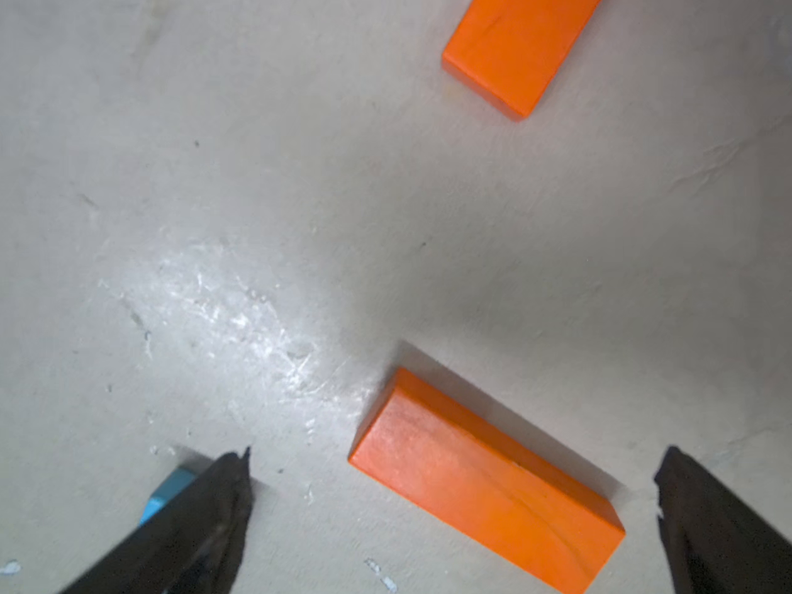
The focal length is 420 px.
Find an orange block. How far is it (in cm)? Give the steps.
Location: (430, 449)
Edge pixels: (371, 412), (606, 560)
Apparent size = √((606 - 371)² + (560 - 412)²) = 278 px
Real size ≈ 9.1 cm
Distance from the camera = focal length · real size / apparent size = 420 · 9.1 / 278 = 13.7 cm
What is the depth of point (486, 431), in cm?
14.0
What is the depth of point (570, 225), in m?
0.137
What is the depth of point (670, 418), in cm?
14.8
